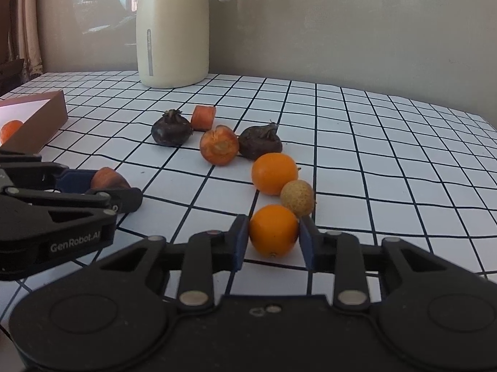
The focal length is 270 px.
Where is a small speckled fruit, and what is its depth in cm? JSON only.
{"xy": [298, 195], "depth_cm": 19.0}
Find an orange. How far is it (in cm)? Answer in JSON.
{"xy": [273, 170], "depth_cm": 20.9}
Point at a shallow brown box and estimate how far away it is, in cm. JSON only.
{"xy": [45, 117], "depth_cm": 24.8}
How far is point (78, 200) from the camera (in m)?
0.12
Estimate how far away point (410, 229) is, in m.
0.19
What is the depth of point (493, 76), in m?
0.43
